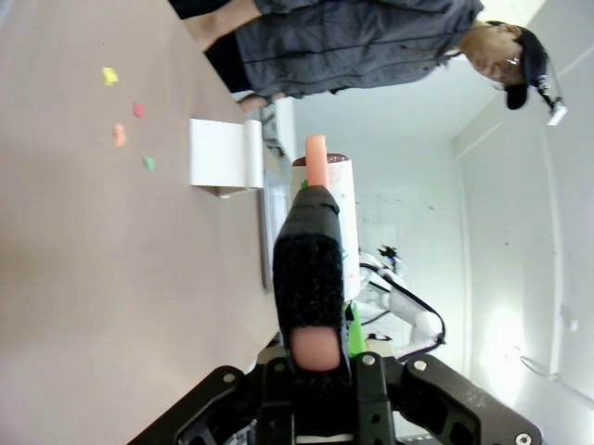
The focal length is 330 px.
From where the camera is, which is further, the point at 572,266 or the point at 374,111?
the point at 374,111

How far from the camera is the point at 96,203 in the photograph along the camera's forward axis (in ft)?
0.837

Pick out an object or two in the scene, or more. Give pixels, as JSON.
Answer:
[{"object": "white roller", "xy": [346, 232]}]

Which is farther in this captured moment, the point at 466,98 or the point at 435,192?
the point at 435,192

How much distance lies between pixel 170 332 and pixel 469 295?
4.193 metres

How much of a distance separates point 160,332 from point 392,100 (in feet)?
11.976

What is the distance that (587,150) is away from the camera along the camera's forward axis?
1671mm

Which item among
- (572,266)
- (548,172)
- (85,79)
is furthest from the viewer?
(548,172)

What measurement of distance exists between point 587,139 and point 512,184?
3.705 ft

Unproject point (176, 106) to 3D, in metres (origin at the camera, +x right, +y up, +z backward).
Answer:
(-0.176, 0.185, -0.417)

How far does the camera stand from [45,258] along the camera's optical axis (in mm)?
192

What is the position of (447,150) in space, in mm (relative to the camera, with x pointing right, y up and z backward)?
(1966, 1214, -4185)

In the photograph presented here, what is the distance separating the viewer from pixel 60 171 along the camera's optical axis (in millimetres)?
208

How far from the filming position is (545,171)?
7.307 feet

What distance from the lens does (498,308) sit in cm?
308.6

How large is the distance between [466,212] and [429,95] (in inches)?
62.46

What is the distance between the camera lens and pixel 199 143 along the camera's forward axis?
466 millimetres

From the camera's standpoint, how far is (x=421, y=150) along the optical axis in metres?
4.267
